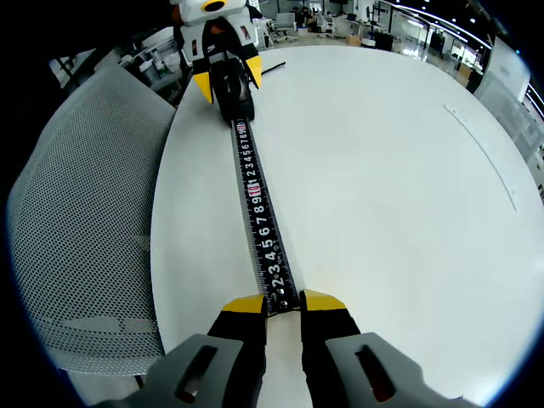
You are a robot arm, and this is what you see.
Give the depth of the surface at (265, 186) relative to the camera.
About 0.162 metres.
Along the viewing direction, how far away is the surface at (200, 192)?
I'd estimate 0.181 metres.
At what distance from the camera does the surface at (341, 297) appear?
That's 0.122 metres.
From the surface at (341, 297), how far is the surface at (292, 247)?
I get 0.057 metres.
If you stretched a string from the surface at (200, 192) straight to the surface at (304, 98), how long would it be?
~0.209 metres
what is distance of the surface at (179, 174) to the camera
Somewhere near 0.198 metres.
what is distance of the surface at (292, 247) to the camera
It's 0.144 metres away.
